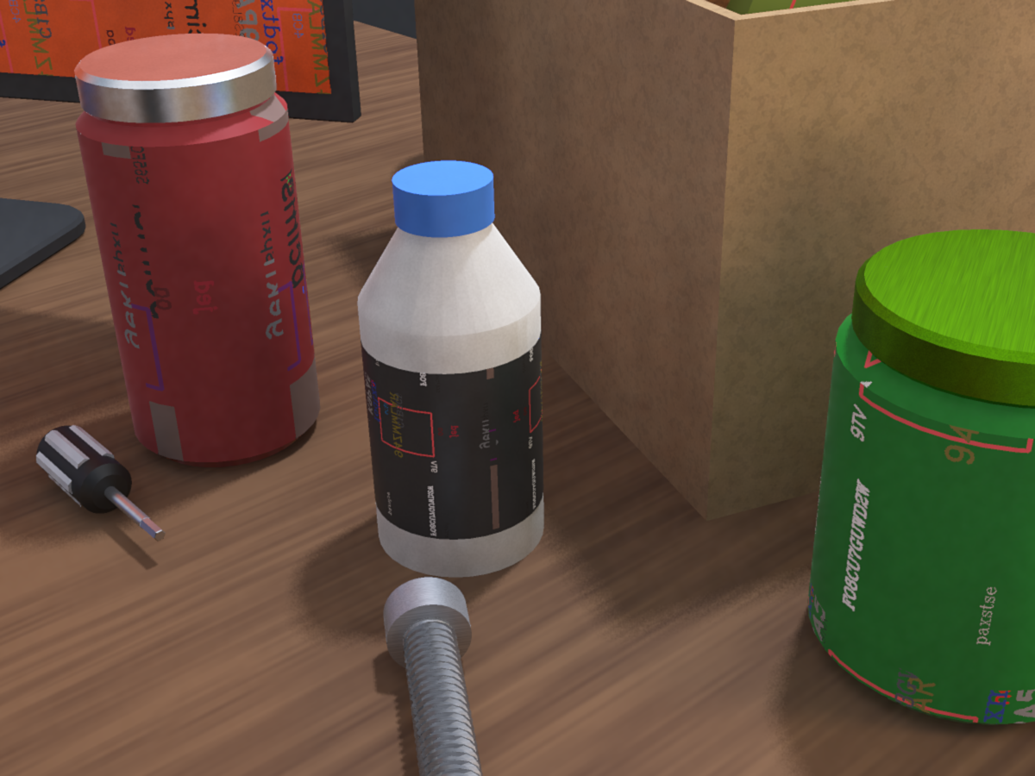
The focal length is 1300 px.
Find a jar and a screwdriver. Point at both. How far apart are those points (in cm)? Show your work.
Jar: at (200, 244), depth ≈ 43.6 cm
Screwdriver: at (90, 474), depth ≈ 44.8 cm
Difference in the image plane ≈ 8.8 cm
Depth difference = 44.8 - 43.6 = 1.2 cm
Distance = √(difference in the image plane² + depth difference²) = √(8.8² + 1.2²) = 8.9 cm
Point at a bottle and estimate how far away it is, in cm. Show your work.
Position in the image: (453, 380)
Edge pixels: (439, 161), (467, 576)
Size in pixels = √((467 - 439)² + (576 - 161)²) = 416 px
True size ≈ 13.3 cm
Depth = focal length × true size / size in pixels = 1300 × 13.3 / 416 = 41.6 cm
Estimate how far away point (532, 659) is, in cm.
38.7
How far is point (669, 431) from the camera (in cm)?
46.0
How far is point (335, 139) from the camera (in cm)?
82.3
